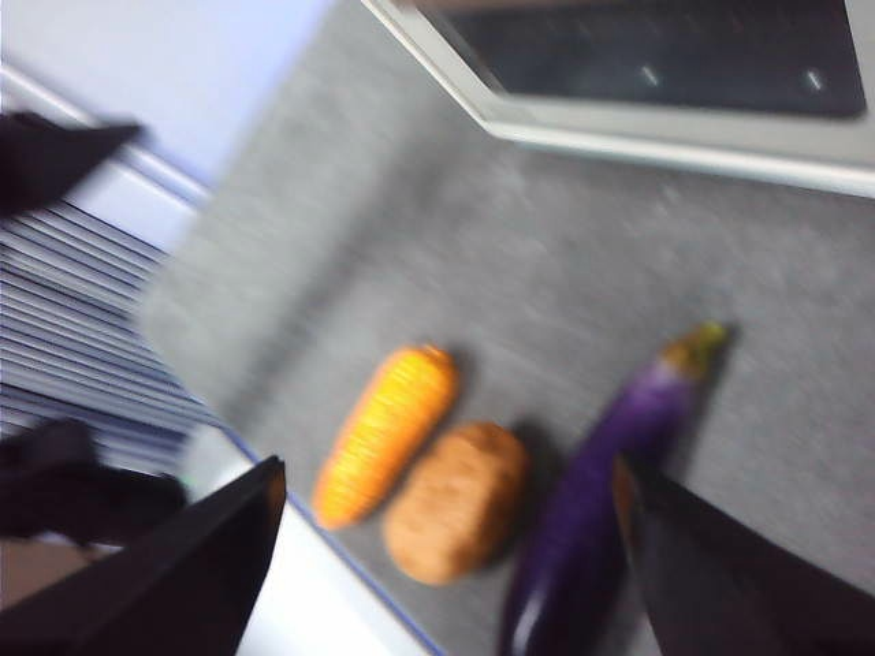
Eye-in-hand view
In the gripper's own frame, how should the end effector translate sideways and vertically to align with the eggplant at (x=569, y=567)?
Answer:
Right: 5.6 centimetres, down: 13.9 centimetres
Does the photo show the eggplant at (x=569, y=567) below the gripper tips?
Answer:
Yes
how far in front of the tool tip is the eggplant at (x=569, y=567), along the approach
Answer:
12.6 centimetres
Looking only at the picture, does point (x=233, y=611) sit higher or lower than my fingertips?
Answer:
Lower
